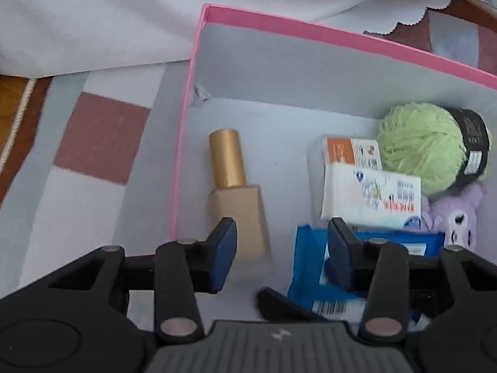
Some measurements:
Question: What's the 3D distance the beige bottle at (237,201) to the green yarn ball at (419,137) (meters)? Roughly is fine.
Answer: About 0.15 m apart.

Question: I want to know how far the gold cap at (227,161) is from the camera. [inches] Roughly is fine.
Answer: The depth is 10 in.

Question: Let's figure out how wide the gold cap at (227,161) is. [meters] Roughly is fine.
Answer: I'd estimate 0.02 m.

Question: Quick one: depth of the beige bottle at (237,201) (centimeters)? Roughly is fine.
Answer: I'd estimate 23 cm.

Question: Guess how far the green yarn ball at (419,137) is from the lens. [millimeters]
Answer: Around 260 mm.

